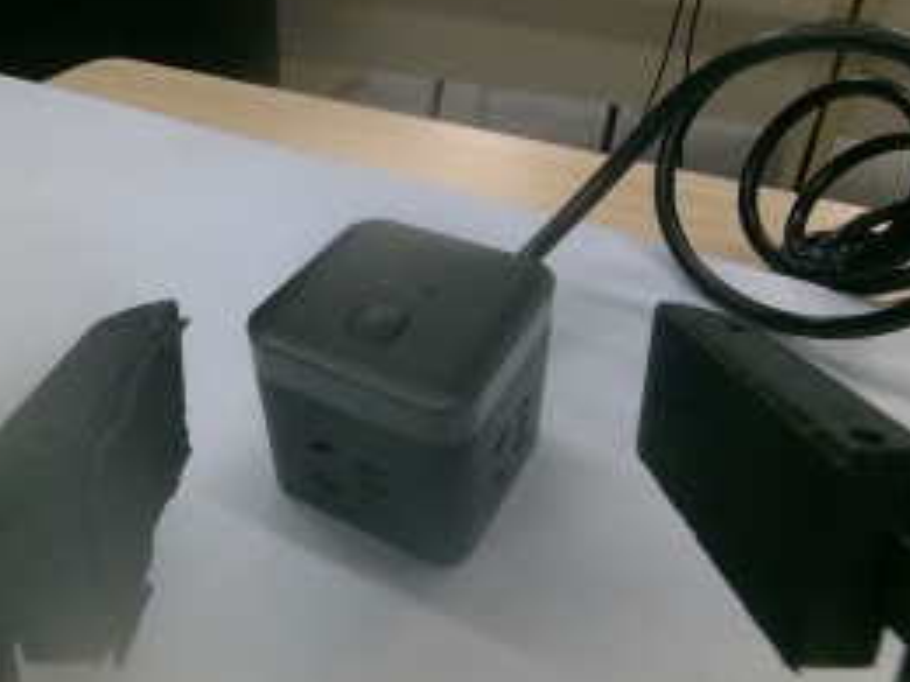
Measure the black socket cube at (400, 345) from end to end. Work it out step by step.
Actual size ≈ 7.9 cm
Edge pixels: (356, 526), (429, 231)
Size in pixels = √((429 - 356)² + (526 - 231)²) = 304 px
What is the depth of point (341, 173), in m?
0.355
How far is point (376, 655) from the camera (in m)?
0.171
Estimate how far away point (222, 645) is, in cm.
17.6
